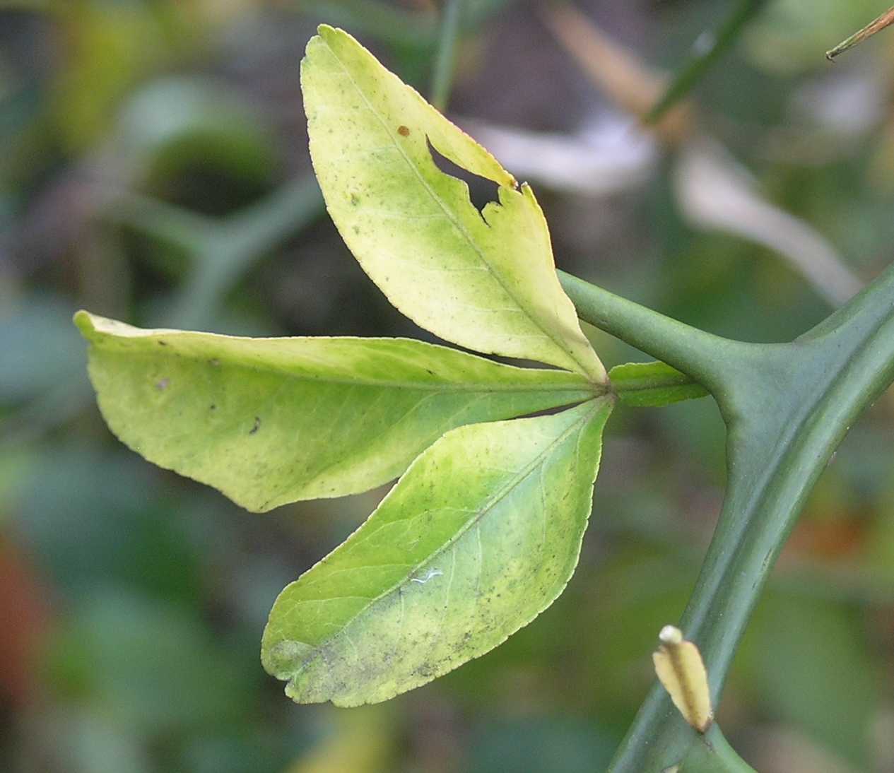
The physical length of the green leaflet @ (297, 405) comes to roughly 0.039 m.
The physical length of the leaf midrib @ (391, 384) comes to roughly 0.038 m.
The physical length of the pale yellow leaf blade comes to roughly 0.032 m.
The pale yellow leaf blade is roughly 0.013 m across.
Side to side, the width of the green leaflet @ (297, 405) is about 0.012 m.
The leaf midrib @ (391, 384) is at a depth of 0.133 m.
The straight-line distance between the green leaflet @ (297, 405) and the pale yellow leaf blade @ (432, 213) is 0.019 m.
